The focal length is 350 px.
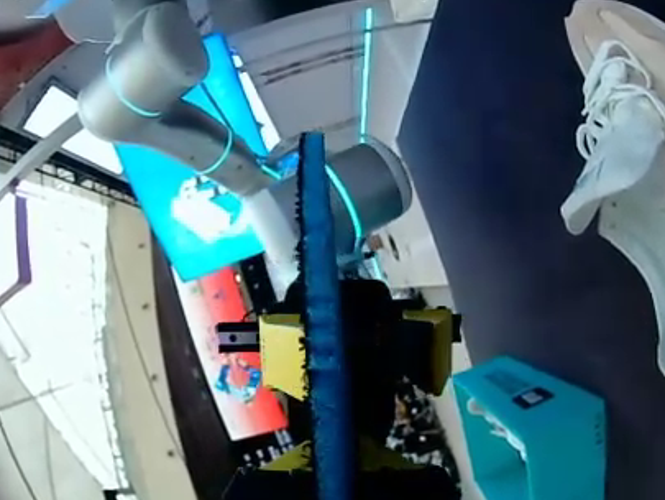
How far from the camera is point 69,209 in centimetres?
423.3

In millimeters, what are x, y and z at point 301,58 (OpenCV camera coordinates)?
(-351, -2118, 3402)

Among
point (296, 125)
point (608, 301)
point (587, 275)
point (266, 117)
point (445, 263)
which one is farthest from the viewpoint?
point (296, 125)

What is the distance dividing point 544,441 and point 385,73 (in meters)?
3.648

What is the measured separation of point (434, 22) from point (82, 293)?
5.845m

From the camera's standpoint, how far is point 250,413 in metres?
7.036

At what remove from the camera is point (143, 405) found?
5.015 meters

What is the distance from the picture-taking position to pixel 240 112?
1.354 metres

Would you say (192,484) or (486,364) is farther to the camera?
(192,484)

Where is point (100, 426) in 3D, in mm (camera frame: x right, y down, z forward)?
(-3973, 2777, 4330)

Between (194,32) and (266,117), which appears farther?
(266,117)

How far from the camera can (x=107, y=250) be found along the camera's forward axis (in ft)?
16.850

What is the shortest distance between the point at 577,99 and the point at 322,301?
1.208ft

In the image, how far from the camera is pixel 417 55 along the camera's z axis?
2.352 m

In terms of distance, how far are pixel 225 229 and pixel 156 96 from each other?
1232 millimetres

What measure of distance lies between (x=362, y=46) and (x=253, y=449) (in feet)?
26.504

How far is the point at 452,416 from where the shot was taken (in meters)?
5.286

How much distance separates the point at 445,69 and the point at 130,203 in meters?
6.168

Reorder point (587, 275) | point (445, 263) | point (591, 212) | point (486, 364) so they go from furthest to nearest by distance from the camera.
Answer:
point (445, 263) → point (486, 364) → point (587, 275) → point (591, 212)

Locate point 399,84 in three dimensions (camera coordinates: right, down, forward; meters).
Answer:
(0.619, -1.603, 3.032)

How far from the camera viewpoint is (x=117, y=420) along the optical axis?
465.4 cm

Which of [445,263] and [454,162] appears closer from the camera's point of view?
[454,162]

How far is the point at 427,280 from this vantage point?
468.2 centimetres
